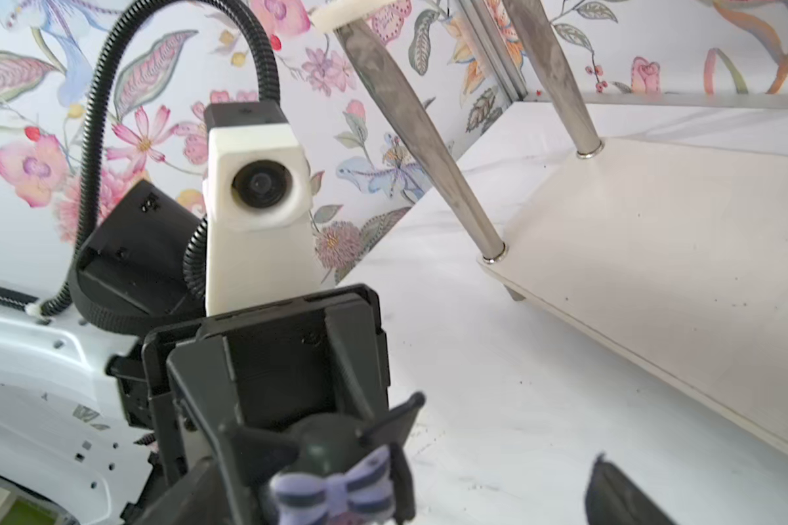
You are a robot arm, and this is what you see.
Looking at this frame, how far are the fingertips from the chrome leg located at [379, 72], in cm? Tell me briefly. 32.8 cm from the fingertips.
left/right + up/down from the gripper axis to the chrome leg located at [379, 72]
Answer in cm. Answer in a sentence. You'd move 1.3 cm left and 3.3 cm up.
